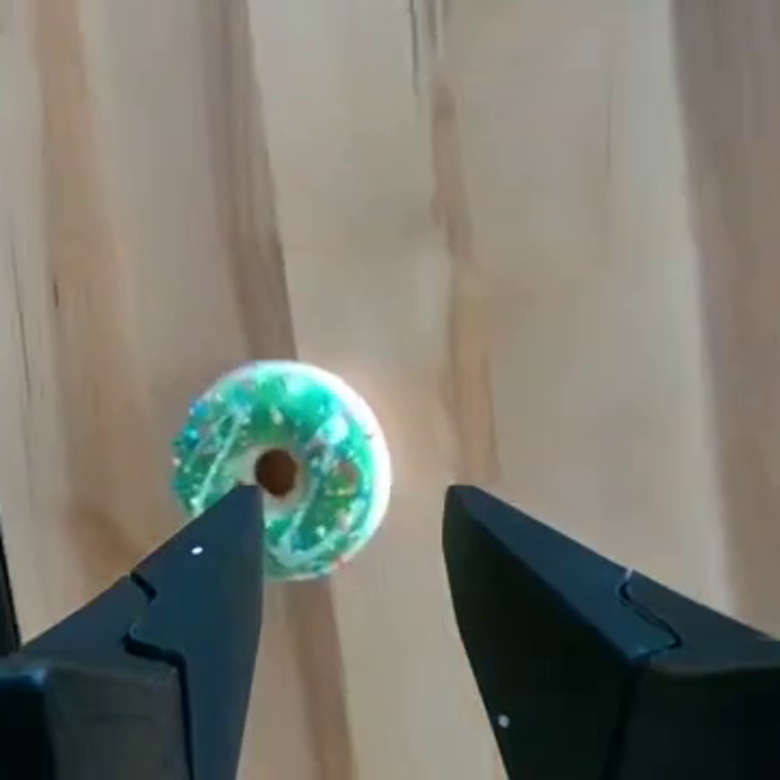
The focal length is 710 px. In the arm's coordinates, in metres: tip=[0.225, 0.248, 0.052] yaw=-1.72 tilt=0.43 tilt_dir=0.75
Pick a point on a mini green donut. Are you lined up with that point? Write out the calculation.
Mini green donut: pixel (282, 471)
Spot straight below the gripper: (431, 446)
Gap right in the image ≈ -0.032 m
Gap up in the image ≈ -0.005 m
Image right, in the arm's axes = (cos(yaw), sin(yaw)) = (cos(-1.72), sin(-1.72)) = (-0.149, -0.989)
Image up, in the arm's axes = (-sin(yaw), cos(yaw)) = (0.989, -0.149)
Move = gap right × image right + gap up × image up = -0.032 × (-0.149, -0.989) + (-0.005) × (0.989, -0.149) = (0.000, 0.032) m
Goal = tip + move = (0.225, 0.248) + (0.000, 0.032) = (0.225, 0.280) m
Distance to move = √(0.000² + 0.032²) = 0.032 m
Lined up (within 0.02 m)? 0.032 ≥ 0.02, so no
